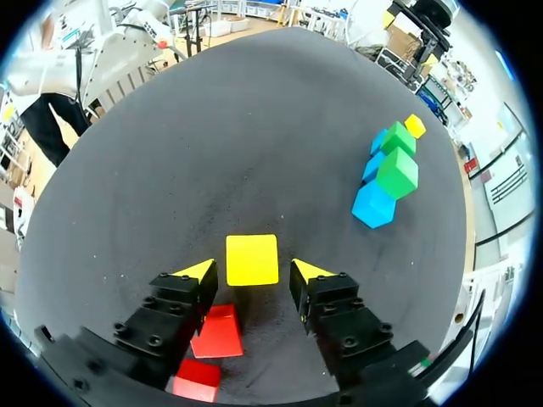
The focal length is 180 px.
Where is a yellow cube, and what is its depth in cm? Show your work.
Pixel: (251, 254)
Edge pixels: (227, 260), (278, 259)
Span in the image = sqrt((278 - 227)^2 + (260 - 259)^2) = 51 px
Actual span ≈ 2.9 cm
Depth = focal length * actual span / span in the image = 180 * 2.9 / 51 = 10.2 cm
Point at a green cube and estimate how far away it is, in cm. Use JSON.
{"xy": [399, 170], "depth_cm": 10.7}
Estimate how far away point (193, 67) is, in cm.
21.4
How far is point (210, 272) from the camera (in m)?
0.097
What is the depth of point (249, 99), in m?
0.192
